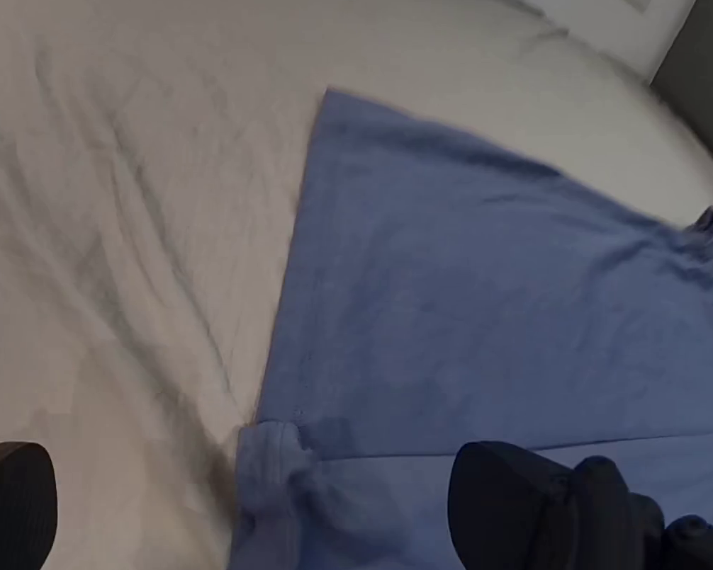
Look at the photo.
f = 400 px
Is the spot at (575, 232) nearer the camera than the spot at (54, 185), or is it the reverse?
The spot at (54, 185)

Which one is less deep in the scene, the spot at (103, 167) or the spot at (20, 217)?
The spot at (20, 217)

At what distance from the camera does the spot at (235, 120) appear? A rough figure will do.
About 25 centimetres

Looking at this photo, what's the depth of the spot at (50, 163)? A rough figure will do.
About 18 centimetres

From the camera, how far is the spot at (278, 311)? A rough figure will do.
About 19 centimetres

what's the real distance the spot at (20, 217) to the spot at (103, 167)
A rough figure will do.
About 6 centimetres

